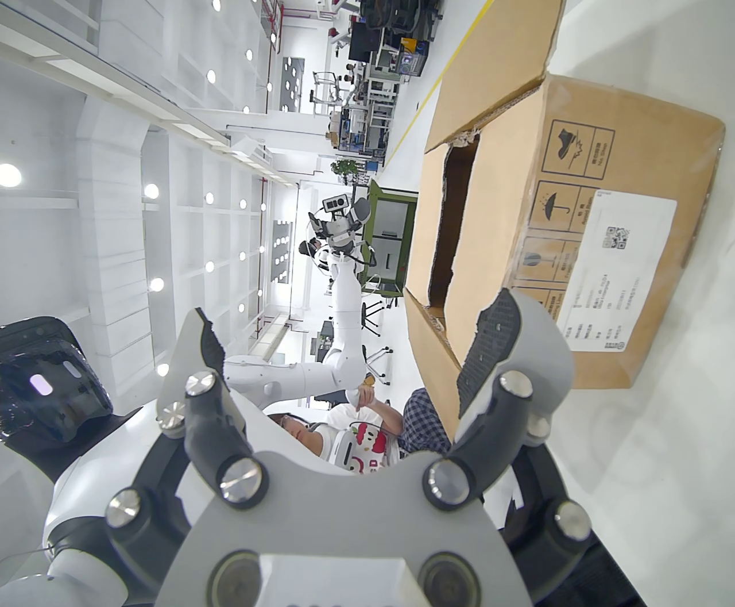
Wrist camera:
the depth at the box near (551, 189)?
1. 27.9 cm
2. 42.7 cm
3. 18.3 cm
3
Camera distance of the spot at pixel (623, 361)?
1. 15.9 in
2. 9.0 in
2
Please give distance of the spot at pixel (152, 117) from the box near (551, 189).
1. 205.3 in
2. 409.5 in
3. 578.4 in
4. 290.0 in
1
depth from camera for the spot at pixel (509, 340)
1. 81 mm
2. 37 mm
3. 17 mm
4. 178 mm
1
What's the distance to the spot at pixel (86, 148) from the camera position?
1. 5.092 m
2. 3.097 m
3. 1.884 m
2
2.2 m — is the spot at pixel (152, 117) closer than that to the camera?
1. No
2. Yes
1
